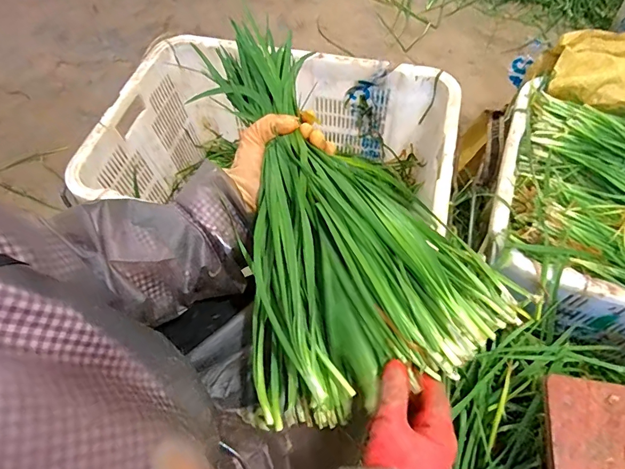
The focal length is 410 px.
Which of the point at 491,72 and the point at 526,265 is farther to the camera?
the point at 491,72

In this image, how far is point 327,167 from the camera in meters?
0.435

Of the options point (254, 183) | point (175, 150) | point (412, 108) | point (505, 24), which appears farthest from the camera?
point (505, 24)

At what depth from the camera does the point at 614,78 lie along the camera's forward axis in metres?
0.816

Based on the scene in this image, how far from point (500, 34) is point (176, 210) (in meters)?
1.558

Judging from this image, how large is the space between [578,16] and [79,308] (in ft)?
6.249

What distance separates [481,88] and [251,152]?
1232mm

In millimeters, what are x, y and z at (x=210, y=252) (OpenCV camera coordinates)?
(-107, 19, 432)

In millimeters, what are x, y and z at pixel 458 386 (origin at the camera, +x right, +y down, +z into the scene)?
(217, 226, 614)

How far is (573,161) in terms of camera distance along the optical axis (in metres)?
0.745

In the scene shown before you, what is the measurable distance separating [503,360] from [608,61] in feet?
2.189

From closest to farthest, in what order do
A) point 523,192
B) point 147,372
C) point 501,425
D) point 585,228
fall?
point 147,372 → point 501,425 → point 585,228 → point 523,192

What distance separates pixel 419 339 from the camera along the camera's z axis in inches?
14.13

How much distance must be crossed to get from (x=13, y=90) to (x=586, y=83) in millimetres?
1619

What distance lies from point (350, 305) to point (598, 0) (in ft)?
6.037

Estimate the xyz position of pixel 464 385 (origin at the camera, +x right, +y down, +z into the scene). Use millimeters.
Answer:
(224, 223, 612)

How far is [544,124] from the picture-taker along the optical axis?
2.557 ft

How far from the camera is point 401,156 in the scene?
3.523 ft

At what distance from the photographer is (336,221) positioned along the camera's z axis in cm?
40.6

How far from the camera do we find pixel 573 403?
1.659 feet

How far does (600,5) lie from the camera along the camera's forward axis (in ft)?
5.106

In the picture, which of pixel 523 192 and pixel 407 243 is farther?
pixel 523 192
